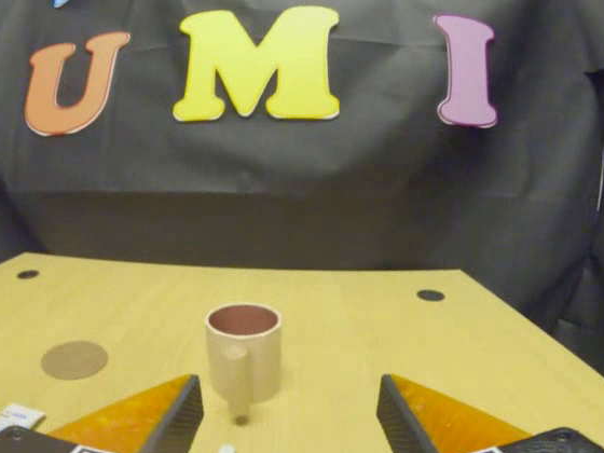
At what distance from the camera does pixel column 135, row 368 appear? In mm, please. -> 343 millimeters.
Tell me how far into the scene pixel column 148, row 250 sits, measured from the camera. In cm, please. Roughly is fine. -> 73 centimeters.
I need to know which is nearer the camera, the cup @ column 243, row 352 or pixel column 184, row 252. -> The cup @ column 243, row 352.
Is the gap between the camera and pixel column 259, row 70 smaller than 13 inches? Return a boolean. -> False
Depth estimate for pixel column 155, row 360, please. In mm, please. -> 365 millimeters.
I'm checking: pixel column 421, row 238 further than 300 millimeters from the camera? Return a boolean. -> True
